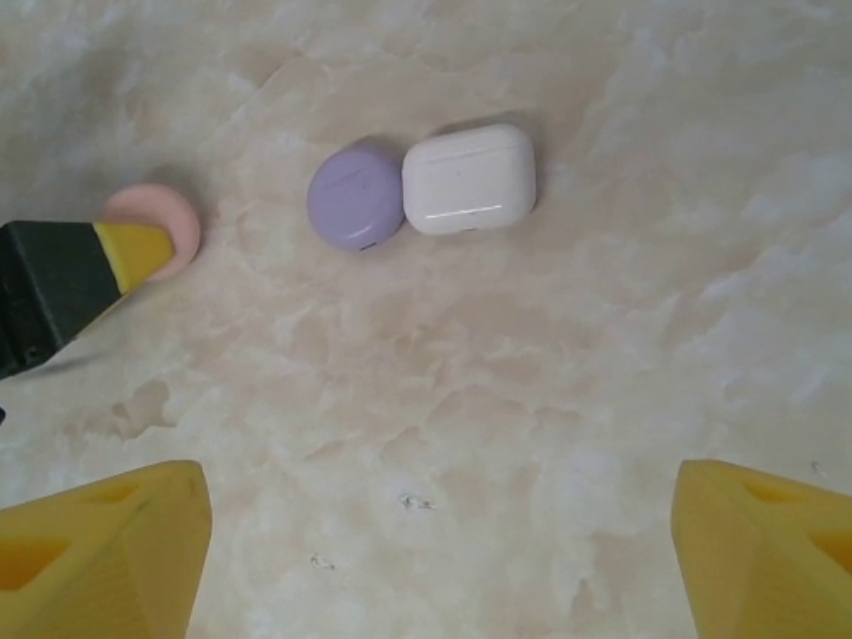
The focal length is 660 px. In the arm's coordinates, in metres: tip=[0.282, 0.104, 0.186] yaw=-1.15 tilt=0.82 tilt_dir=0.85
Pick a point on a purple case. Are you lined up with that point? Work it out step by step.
Purple case: pixel (357, 194)
Spot straight below the gripper: (625, 453)
Gap right in the image ≈ -0.106 m
Gap up in the image ≈ 0.112 m
Image right, in the arm's axes = (cos(yaw), sin(yaw)) = (cos(-1.15), sin(-1.15)) = (0.408, -0.913)
Image up, in the arm's axes = (-sin(yaw), cos(yaw)) = (0.913, 0.408)
Move = gap right × image right + gap up × image up = -0.106 × (0.408, -0.913) + 0.112 × (0.913, 0.408) = (0.059, 0.142) m
New position = tip + move = (0.282, 0.104) + (0.059, 0.142) = (0.341, 0.246) m
Distance to move = √(0.059² + 0.142²) = 0.154 m
Lined up (within 0.02 m)? 0.154 ≥ 0.02, so no
